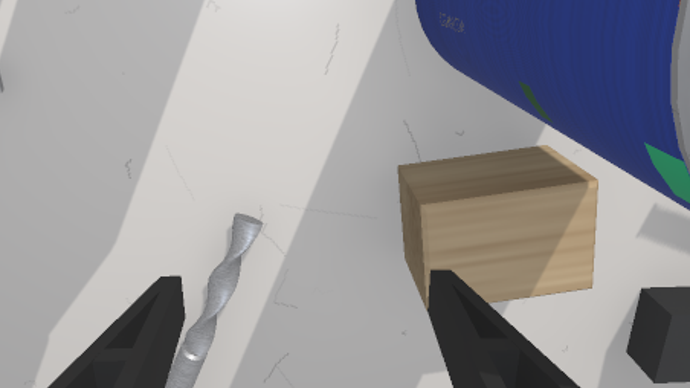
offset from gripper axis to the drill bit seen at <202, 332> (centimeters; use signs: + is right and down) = [-3.8, 5.2]
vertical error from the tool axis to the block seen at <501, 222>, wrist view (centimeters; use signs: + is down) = -0.4
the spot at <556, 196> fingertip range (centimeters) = 8.0
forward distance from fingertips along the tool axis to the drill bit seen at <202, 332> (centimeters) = 5.2
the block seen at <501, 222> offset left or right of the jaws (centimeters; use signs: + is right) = 5.8
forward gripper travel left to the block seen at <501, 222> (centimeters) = 2.8
